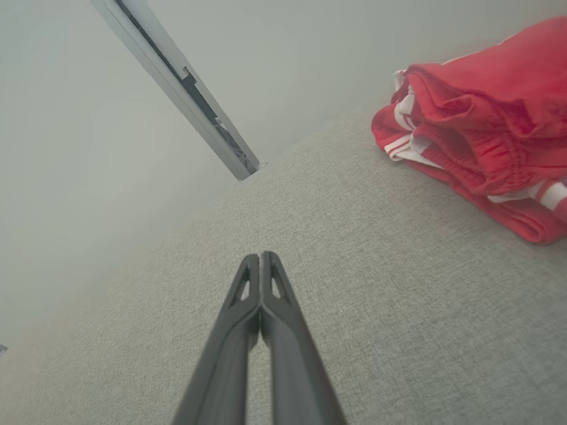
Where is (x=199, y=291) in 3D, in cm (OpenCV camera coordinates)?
(-8.2, 7.8, 28.0)

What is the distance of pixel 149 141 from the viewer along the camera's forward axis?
0.61m

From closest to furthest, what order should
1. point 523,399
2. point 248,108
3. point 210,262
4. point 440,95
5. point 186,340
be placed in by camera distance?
point 523,399, point 440,95, point 186,340, point 210,262, point 248,108

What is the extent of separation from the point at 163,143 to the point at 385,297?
0.58m

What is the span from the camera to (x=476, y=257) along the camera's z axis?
0.17 meters

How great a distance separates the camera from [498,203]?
6.78 inches

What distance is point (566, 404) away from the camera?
0.376 feet

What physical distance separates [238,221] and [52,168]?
0.53 metres

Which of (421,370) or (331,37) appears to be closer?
(421,370)

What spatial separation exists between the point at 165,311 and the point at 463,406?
25.2 cm

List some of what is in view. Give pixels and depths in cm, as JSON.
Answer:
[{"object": "post", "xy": [180, 88], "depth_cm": 56.6}, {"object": "garment", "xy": [517, 118], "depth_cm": 14.9}]

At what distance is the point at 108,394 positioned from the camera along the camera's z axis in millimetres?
247

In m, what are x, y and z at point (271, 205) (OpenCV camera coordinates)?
(-0.014, -0.007, 0.319)

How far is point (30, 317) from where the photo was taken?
0.79 metres

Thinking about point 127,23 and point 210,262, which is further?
point 127,23

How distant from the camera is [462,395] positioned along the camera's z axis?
0.13 m

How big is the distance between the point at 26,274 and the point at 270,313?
94.4 centimetres

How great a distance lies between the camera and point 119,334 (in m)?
0.31
